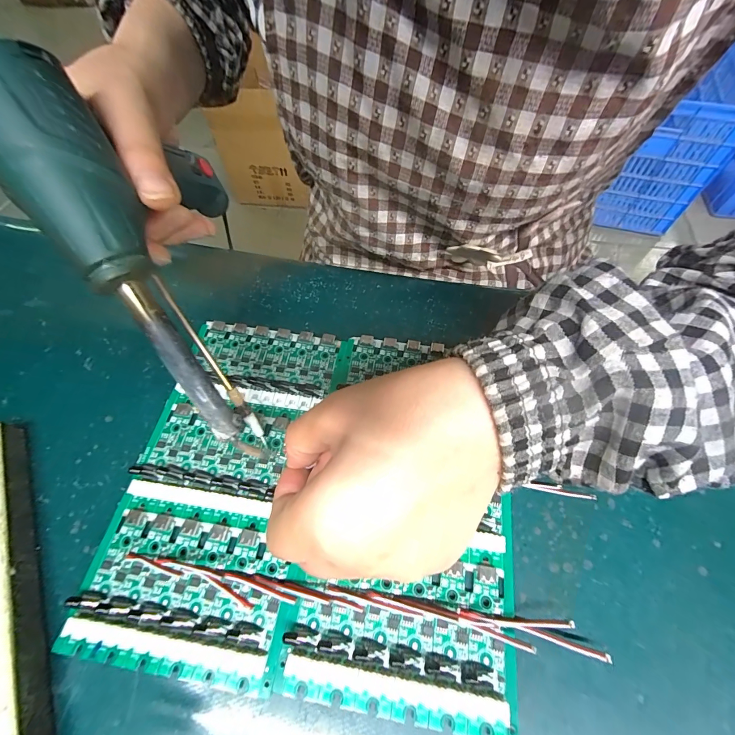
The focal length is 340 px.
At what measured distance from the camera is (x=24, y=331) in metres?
0.250

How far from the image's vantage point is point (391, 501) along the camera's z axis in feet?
0.396

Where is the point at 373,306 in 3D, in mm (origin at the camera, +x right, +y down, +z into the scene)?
(5, -45, 253)

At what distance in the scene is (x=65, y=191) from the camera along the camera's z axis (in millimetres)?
130

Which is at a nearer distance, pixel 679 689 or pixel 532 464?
pixel 532 464

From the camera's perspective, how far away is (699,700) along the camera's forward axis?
147 mm

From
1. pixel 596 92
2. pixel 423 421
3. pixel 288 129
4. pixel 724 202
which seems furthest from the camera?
pixel 724 202

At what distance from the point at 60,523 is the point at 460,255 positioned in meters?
0.306

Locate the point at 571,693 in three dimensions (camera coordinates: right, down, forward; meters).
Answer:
(0.089, 0.143, 0.149)

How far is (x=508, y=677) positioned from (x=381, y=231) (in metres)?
0.257

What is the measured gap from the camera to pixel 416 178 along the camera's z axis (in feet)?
0.655

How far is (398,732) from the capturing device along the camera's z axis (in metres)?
0.145

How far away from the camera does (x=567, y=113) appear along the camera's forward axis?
0.155m

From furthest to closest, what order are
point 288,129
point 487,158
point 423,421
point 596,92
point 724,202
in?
point 724,202, point 288,129, point 487,158, point 596,92, point 423,421

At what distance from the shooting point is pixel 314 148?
21.1 cm

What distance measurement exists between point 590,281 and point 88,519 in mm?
277

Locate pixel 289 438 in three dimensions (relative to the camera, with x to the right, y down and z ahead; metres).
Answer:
(-0.039, 0.036, 0.171)

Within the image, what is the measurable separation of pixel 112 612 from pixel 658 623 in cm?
25.9

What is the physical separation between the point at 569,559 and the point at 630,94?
215 millimetres

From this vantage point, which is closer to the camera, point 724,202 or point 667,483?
point 667,483

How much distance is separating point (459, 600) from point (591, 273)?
0.160 meters

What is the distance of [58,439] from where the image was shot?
213mm

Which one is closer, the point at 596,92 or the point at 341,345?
the point at 596,92
